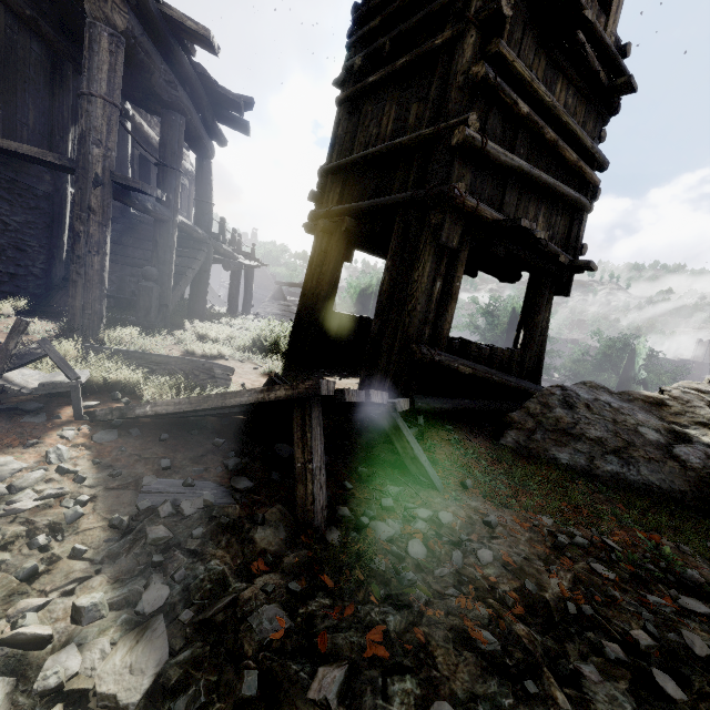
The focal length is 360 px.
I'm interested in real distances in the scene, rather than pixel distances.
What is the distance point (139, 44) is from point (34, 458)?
6036 millimetres

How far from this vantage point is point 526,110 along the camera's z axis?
4.80 m

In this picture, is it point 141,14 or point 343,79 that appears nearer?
point 141,14

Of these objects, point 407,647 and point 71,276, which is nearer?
point 407,647

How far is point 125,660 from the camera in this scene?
133cm

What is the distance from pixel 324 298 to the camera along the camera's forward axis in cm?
676

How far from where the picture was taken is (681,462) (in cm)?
377

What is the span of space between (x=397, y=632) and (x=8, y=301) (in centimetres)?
750

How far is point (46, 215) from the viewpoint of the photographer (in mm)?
6801

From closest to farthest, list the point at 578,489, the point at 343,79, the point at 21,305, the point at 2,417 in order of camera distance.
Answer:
the point at 2,417, the point at 578,489, the point at 21,305, the point at 343,79

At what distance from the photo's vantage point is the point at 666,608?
202 centimetres

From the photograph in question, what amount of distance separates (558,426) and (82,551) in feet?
15.5

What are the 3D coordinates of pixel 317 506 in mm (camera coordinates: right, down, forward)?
(-217, 885, 2074)

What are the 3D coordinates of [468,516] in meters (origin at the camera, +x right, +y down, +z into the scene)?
(0.83, 1.18, 2.59)

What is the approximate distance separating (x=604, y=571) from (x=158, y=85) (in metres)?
8.69

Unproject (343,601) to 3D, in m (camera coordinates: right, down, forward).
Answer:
(-0.05, 1.13, 1.62)

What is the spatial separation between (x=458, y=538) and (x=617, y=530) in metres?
1.55

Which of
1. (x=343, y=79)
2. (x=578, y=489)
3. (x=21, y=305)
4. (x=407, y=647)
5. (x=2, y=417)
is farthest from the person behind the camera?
(x=343, y=79)

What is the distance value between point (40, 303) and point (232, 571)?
7.76m

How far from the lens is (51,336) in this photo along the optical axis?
5.21 m

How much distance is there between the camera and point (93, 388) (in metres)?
3.42

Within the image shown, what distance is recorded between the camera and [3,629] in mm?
1377

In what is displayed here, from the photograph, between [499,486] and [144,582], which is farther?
[499,486]
